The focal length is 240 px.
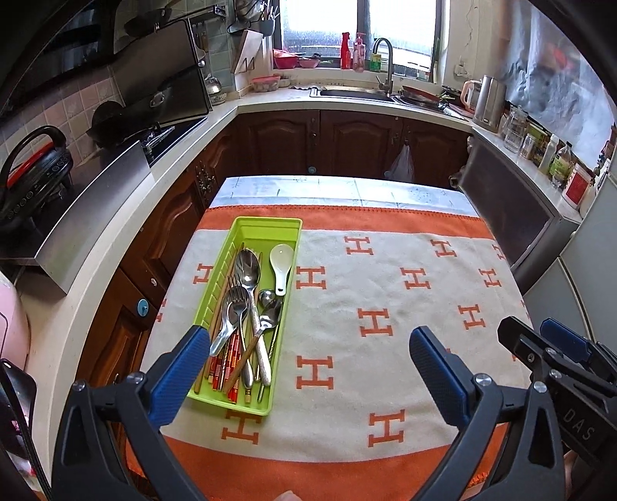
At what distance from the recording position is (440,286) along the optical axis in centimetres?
36.0

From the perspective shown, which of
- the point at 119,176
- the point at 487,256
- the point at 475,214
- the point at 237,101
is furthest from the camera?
the point at 237,101

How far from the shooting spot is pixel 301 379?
27.5cm

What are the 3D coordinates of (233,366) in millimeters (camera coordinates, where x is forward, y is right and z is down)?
(277, -95, 136)

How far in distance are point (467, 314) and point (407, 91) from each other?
3.849 ft

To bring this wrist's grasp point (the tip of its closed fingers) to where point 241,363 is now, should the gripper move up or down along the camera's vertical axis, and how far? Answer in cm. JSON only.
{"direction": "down", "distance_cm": 9.4}

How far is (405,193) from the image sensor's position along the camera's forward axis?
21.40 inches

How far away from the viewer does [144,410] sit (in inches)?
1.98

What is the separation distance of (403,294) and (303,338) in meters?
0.172

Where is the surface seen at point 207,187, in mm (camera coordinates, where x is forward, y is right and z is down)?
(688, -318, -238)

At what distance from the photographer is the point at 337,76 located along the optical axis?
1112 millimetres

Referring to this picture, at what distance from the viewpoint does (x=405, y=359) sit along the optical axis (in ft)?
0.936

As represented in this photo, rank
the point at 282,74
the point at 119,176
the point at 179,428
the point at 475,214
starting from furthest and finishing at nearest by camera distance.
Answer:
the point at 282,74 > the point at 475,214 > the point at 119,176 > the point at 179,428

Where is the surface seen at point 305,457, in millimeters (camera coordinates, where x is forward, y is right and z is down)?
(208, -1, 229)

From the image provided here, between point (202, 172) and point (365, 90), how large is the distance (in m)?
1.081

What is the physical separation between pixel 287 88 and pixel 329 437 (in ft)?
4.838

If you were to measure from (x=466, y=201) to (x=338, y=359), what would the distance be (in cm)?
56.0

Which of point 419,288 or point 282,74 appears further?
point 282,74

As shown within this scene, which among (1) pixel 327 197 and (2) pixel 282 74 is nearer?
(1) pixel 327 197

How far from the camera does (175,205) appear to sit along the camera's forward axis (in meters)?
0.536

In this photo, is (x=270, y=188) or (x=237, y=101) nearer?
(x=270, y=188)

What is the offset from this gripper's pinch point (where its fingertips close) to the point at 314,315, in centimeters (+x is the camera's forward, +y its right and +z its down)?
(20.4, 1.1, 4.2)

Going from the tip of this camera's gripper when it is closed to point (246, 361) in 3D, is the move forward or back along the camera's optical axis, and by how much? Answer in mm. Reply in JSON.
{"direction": "forward", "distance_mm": 149}

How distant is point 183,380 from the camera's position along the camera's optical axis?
0.081m

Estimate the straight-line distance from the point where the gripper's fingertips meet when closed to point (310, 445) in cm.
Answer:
20.1

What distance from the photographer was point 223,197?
0.533 metres

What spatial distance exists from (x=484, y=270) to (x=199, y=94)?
1.086 m
